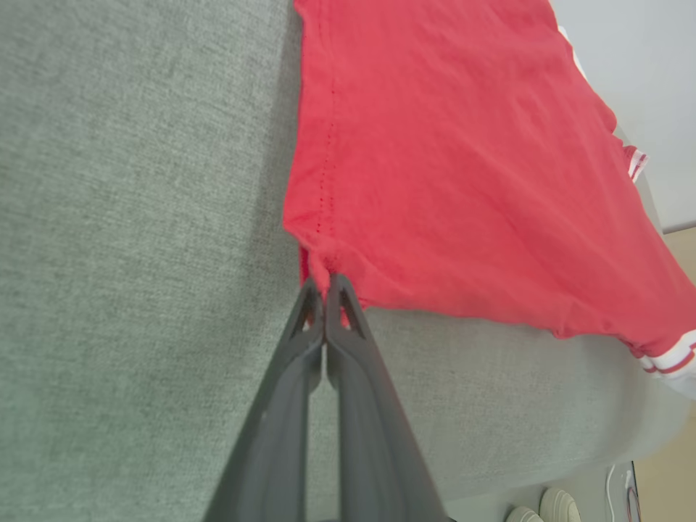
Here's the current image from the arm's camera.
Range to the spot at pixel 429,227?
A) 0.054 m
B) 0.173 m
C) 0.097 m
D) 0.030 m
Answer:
B)
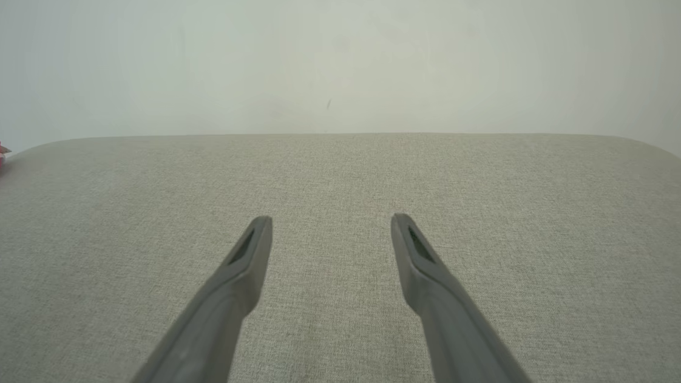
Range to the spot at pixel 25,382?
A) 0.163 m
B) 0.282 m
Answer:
A)
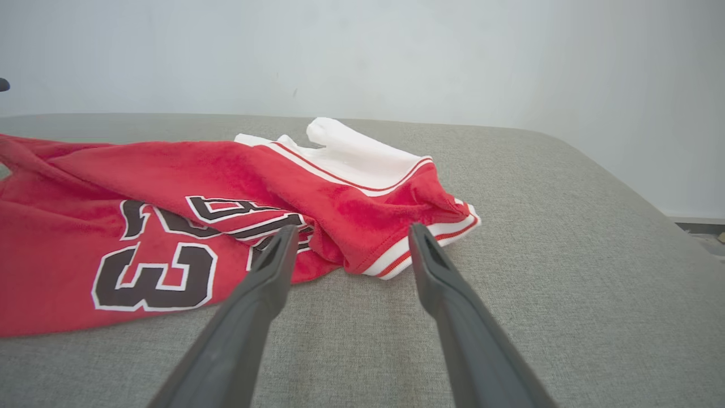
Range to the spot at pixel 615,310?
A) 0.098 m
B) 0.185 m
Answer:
B)
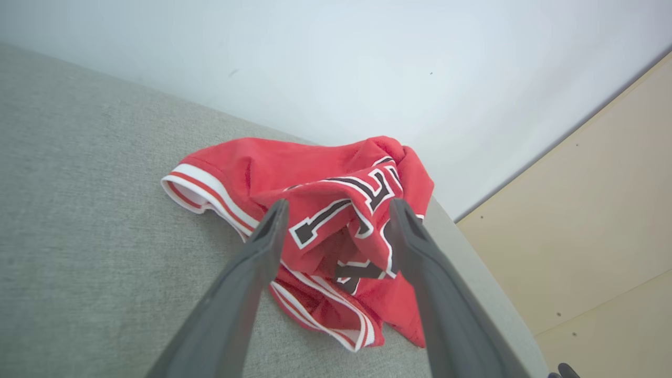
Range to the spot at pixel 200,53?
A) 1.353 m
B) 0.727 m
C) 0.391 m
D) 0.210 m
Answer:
C)
